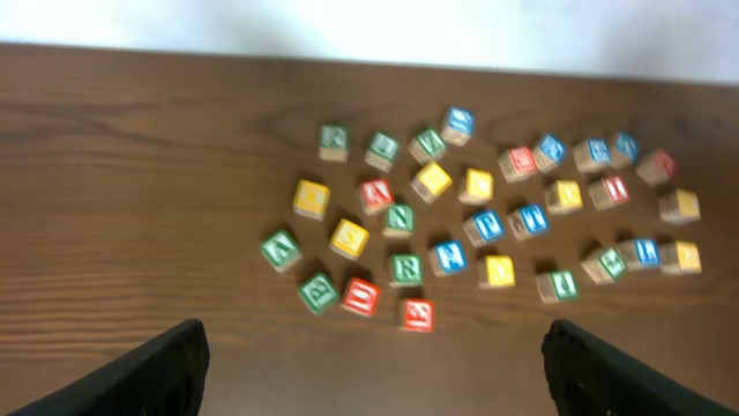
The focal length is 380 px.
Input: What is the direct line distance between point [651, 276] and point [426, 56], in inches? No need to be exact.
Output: 16 in.
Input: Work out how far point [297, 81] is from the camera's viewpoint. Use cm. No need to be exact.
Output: 48 cm.
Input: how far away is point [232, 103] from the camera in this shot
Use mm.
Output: 457 mm.
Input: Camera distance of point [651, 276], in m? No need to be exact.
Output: 0.49 m.
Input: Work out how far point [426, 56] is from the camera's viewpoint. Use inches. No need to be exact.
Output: 20 in.
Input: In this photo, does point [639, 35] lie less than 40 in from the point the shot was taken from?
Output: Yes.
